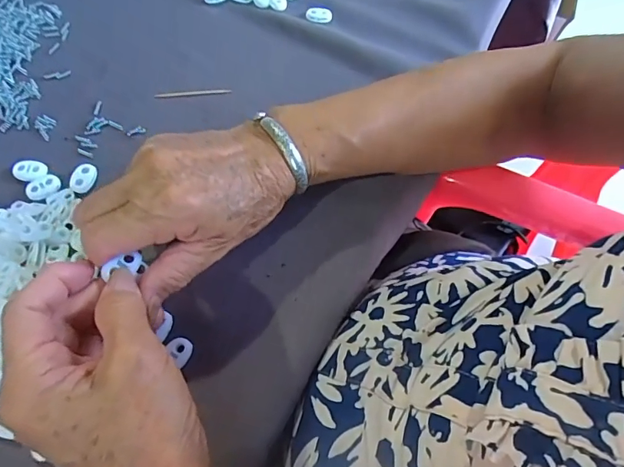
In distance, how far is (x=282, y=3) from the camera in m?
0.40

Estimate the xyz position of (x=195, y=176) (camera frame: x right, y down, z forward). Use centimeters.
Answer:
(-6.0, -2.9, 23.0)

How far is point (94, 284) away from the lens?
0.23 metres

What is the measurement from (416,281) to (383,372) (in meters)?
0.08

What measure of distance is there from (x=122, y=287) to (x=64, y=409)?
2.54 inches

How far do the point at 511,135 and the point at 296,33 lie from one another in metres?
0.20

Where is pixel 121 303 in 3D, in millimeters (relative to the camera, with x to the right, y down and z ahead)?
(-89, 33, 210)

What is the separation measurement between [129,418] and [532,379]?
0.16m

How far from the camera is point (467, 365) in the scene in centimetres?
21.3

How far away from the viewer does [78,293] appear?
0.745ft

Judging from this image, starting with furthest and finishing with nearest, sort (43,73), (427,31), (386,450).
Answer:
(427,31)
(43,73)
(386,450)

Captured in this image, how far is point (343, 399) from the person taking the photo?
0.823ft

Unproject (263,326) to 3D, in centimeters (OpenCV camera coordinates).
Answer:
(-3.1, 5.8, 28.0)

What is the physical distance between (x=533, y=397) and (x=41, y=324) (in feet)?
0.69

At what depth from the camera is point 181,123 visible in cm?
34.6

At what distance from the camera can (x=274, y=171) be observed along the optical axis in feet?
0.84

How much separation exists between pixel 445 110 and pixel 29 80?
320 mm

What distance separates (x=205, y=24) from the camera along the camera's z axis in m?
0.39

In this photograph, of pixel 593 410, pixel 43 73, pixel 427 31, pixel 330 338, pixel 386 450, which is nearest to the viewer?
pixel 593 410

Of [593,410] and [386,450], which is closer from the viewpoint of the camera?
[593,410]

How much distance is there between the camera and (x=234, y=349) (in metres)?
0.27

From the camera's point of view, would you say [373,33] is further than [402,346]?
Yes
